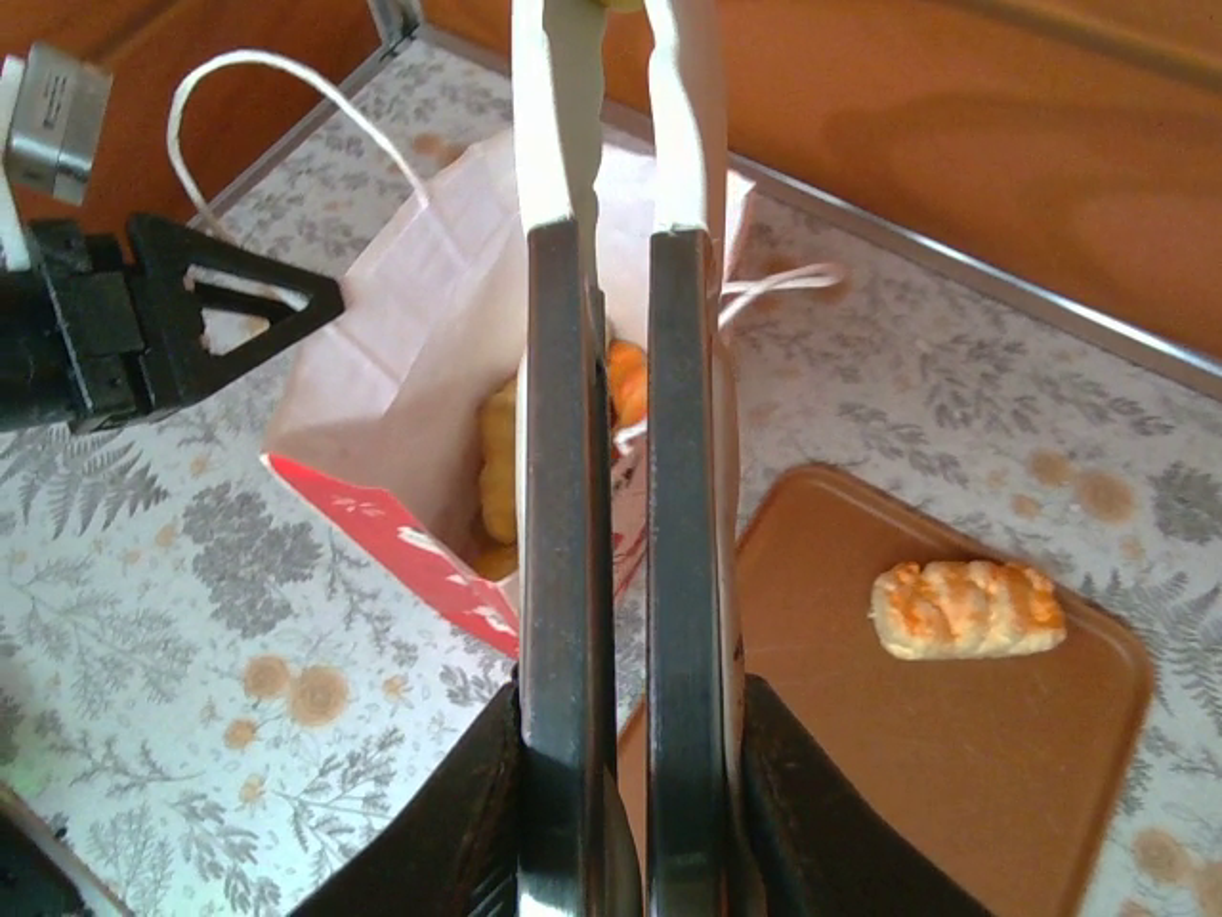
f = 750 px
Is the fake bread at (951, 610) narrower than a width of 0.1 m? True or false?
True.
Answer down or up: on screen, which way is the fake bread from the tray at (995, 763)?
Up.
